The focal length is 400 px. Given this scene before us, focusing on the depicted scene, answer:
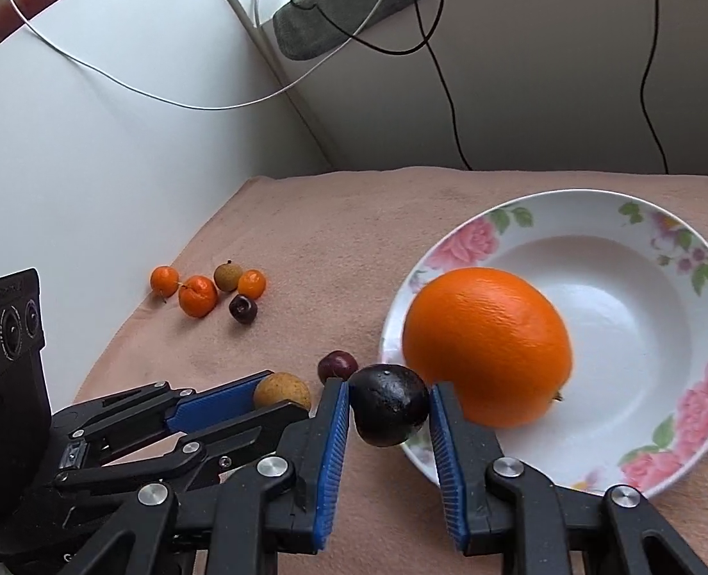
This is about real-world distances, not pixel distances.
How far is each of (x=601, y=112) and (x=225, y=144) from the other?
473mm

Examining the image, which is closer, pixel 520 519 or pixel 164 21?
pixel 520 519

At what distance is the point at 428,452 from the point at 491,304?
0.068 metres

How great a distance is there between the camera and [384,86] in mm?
457

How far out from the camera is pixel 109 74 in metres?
0.362

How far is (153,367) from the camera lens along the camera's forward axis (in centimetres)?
35.9

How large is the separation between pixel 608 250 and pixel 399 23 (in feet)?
1.137

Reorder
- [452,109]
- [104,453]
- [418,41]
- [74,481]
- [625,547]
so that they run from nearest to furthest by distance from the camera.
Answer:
[625,547] < [74,481] < [104,453] < [418,41] < [452,109]

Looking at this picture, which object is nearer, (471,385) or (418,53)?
(471,385)

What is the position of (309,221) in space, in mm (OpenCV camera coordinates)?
(-44, -65, 386)

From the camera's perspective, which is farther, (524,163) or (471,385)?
(524,163)

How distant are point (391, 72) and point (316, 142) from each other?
0.225m

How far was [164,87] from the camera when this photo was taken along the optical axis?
424 mm

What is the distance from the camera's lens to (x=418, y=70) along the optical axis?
406mm

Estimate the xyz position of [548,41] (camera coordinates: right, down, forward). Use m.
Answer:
(0.183, -0.241, 0.294)

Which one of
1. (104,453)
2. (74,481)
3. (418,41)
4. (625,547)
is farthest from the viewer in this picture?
(418,41)

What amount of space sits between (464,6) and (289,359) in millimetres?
370

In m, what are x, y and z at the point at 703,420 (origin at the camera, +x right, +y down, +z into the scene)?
(0.131, 0.051, 0.099)

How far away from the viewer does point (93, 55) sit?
1.109ft

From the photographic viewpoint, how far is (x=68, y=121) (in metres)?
0.338

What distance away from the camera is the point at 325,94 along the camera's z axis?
526 mm

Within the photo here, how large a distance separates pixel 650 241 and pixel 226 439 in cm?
22.2

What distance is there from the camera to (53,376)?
14.29 inches
